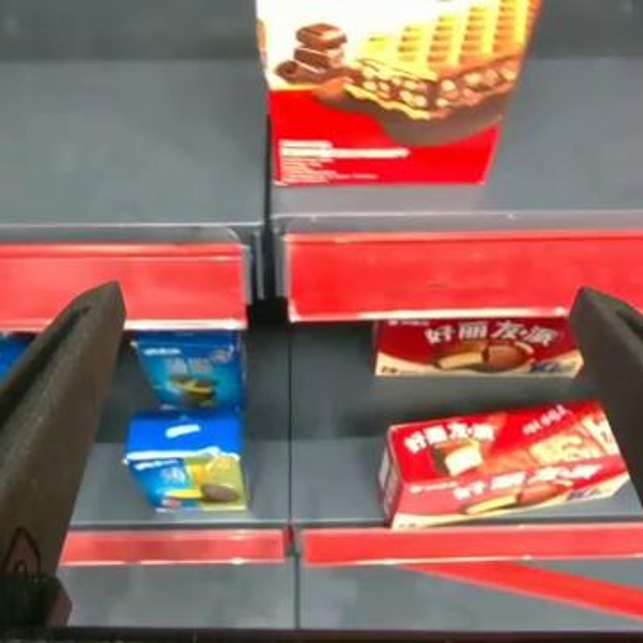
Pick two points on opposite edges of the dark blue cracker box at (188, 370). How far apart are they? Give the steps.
Real span ~ 9.1 cm
Opposite edges: (146, 371), (244, 369)
Span in pixels = sqrt((244 - 146)**2 + (371 - 369)**2) = 98 px
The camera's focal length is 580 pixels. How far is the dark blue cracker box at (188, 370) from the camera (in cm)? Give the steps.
Distance = focal length * real span / span in pixels = 580 * 9.1 / 98 = 53.9 cm
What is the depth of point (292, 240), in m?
0.238
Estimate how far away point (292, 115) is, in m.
0.224
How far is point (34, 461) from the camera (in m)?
0.082
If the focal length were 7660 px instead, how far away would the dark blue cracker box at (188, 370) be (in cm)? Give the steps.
Distance = focal length * real span / span in pixels = 7660 * 9.1 / 98 = 711.3 cm
